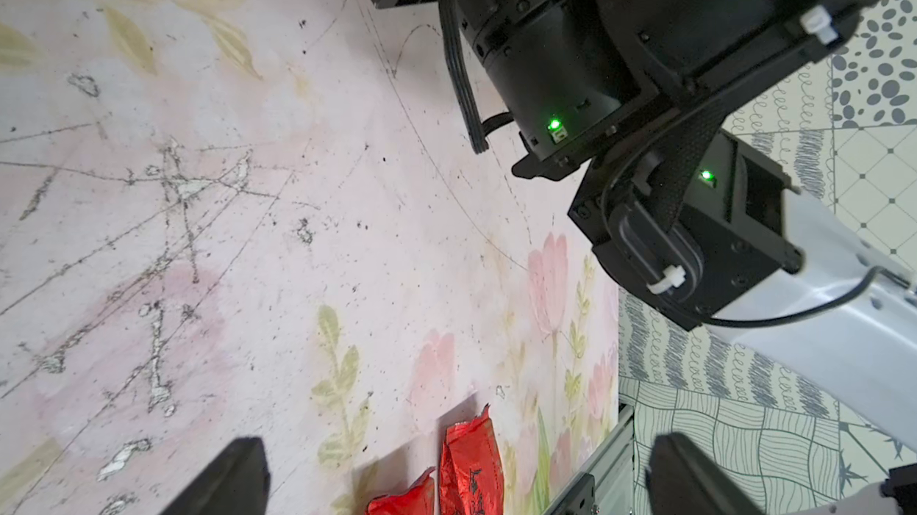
In the gripper's frame of reference, is the red packet at (470, 466) up or down from the jaws' axis, and how much?
Answer:
Down: 234 millimetres
The gripper needs to line up with the red packet at (470, 466); what side-to-side move does that take?
Answer:
Right: 9 millimetres
Camera-to-red packet at (470, 466) range?
Answer:
347 millimetres
